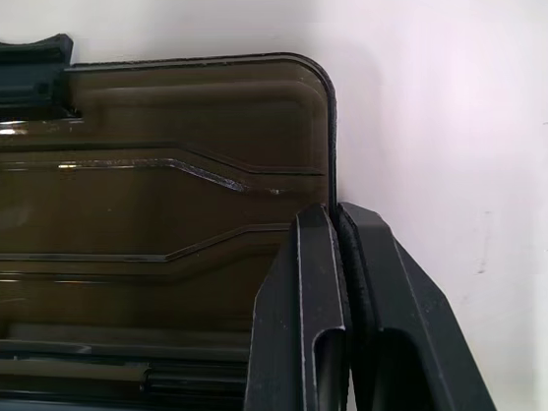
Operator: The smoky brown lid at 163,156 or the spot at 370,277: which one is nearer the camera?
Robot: the spot at 370,277
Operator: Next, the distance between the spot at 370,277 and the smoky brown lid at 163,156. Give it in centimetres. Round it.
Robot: about 7 centimetres
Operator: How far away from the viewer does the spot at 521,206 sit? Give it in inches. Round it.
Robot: about 4 inches
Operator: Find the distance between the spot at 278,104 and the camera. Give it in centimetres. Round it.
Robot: about 11 centimetres
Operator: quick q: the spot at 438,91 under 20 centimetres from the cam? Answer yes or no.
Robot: yes
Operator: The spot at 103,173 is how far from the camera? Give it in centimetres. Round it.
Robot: about 12 centimetres
